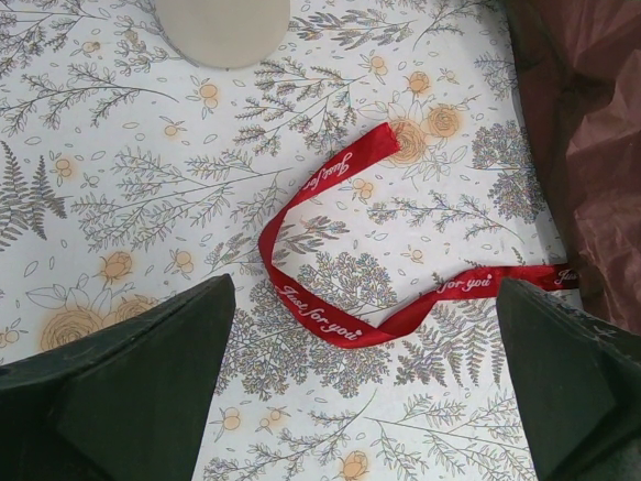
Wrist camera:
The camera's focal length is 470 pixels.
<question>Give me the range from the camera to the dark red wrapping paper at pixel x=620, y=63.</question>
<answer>It's about 339 millimeters away.</answer>
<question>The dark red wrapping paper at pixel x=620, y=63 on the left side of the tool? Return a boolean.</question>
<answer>false</answer>
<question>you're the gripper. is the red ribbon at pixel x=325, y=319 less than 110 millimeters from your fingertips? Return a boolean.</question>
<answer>false</answer>
